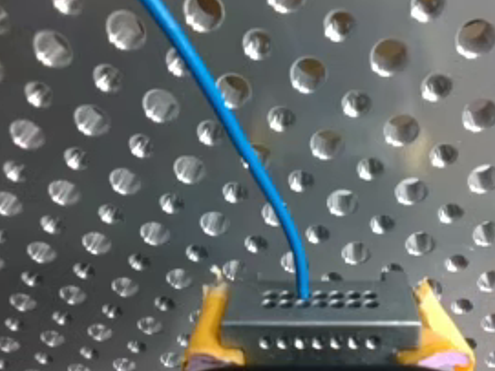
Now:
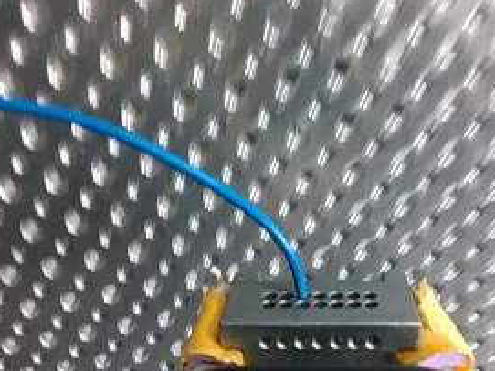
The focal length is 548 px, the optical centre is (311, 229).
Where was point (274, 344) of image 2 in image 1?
moved
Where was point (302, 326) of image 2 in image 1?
moved
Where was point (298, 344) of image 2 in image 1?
moved
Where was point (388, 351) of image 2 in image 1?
moved
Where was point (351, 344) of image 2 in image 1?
moved
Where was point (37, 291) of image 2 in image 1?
out of view
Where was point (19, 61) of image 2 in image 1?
out of view
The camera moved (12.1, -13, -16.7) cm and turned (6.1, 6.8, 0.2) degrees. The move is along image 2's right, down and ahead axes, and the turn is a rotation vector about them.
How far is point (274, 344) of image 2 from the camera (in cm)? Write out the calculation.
Match in image 1: it moved, so can't triangulate
Depth by eye ≈ 11.4 cm
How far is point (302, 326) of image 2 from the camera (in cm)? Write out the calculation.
Match in image 1: it moved, so can't triangulate
Depth by eye ≈ 11.2 cm
